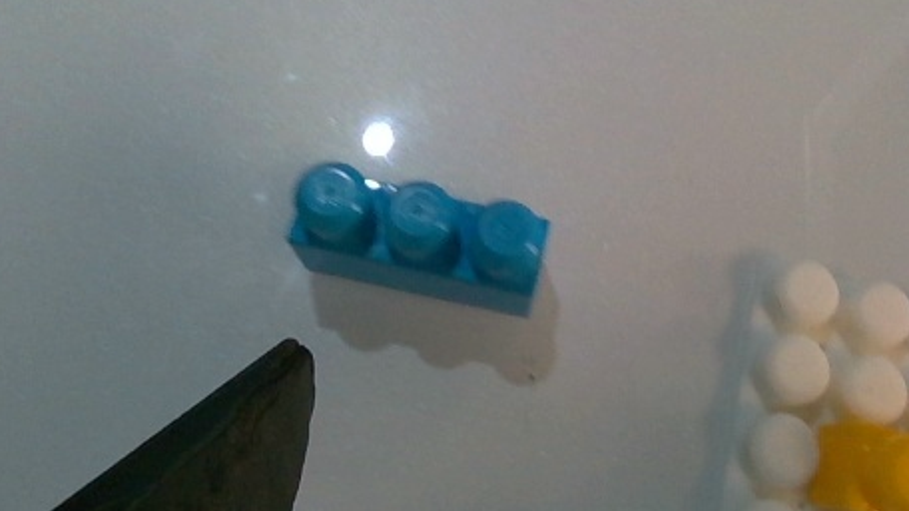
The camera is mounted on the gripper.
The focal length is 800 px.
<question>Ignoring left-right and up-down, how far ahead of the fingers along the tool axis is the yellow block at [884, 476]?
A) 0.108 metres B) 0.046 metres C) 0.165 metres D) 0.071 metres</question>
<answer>A)</answer>
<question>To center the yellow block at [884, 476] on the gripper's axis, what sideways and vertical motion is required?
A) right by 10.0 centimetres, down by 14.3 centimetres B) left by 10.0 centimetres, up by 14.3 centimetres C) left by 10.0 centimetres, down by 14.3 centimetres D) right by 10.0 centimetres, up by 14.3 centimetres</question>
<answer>A)</answer>
